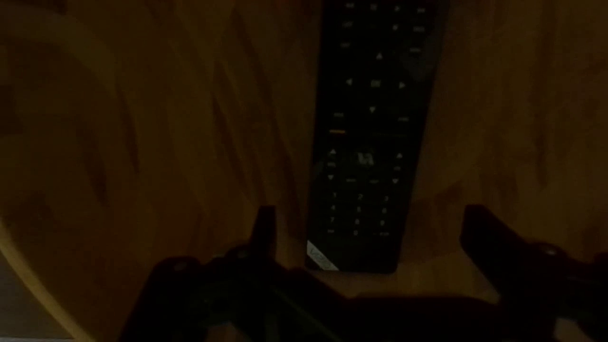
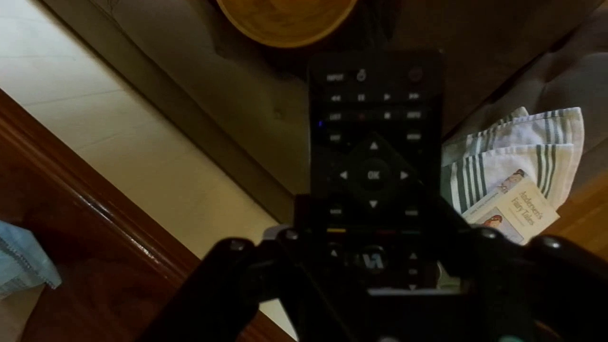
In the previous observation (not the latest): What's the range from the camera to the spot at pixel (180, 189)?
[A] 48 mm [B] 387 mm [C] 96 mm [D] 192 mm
D
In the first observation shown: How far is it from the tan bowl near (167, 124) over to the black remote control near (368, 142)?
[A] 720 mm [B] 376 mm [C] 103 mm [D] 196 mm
C
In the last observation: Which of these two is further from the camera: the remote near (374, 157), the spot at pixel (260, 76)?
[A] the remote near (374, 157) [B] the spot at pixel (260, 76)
B
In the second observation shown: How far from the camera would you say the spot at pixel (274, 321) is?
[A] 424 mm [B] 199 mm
A
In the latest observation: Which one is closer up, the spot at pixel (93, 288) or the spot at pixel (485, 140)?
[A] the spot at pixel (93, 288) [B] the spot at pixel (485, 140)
A
